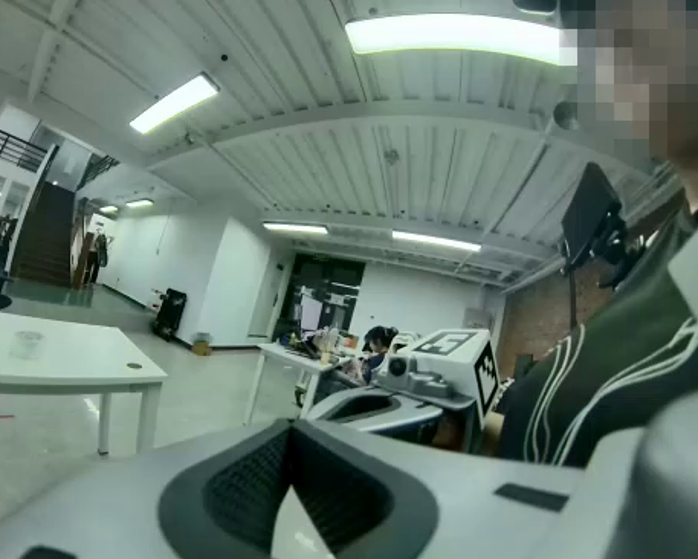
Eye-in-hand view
Q: Where along the depth axis is the point at (144, 261), counting from the camera, in feet?
A: 11.0
Q: what is distance of the point at (136, 297) to the camera
Report lengths in feet.
A: 10.6
Q: depth check: the point at (326, 93) beyond the point at (330, 246)? Reply YES or NO.
A: NO
Q: What's the camera depth reading for the point at (431, 202), in feet?
A: 9.1
Q: Depth to the point at (118, 124), please. Report lengths in feet.
A: 5.5
Q: How far back from the lens is the point at (191, 353), in feet?
A: 9.0
Q: The point at (431, 202) from the point at (136, 297), distance, in feet?
A: 17.0
Q: How far from the point at (191, 353) is the point at (330, 246), in feet?
A: 10.5
